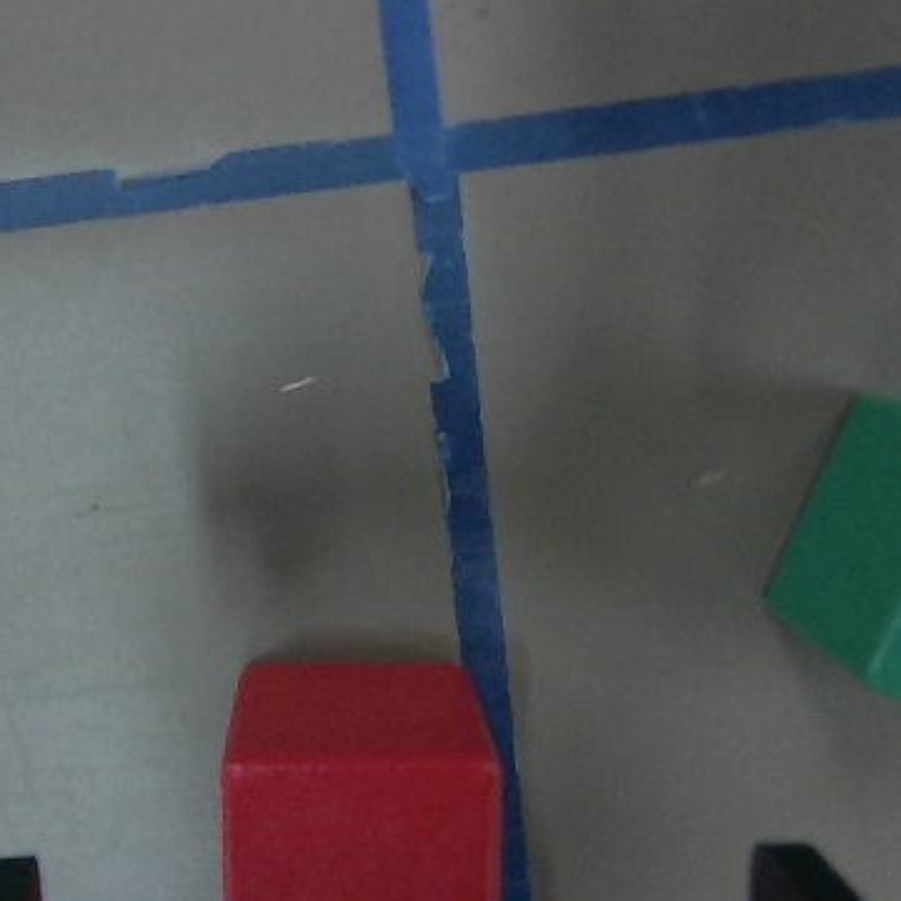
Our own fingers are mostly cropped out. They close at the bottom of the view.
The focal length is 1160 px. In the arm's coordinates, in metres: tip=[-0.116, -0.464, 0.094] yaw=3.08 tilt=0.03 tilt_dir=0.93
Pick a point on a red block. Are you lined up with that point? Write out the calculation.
Red block: pixel (359, 767)
Spot straight below the gripper: (371, 739)
Error right in the image ≈ -0.002 m
Error up in the image ≈ -0.002 m
Image right, in the arm's axes = (cos(yaw), sin(yaw)) = (cos(3.08), sin(3.08)) = (-0.998, 0.062)
Image up, in the arm's axes = (-sin(yaw), cos(yaw)) = (-0.062, -0.998)
Move = error right * image right + error up * image up = -0.002 * (-0.998, 0.062) + (-0.002) * (-0.062, -0.998) = (0.002, 0.002) m
Goal = tip + move = (-0.116, -0.464) + (0.002, 0.002) = (-0.114, -0.462) m
Distance to move = sqrt(0.002^2 + 0.002^2) = 0.003 m
Lined up (within 0.02 m)? 0.003 < 0.02, so yes
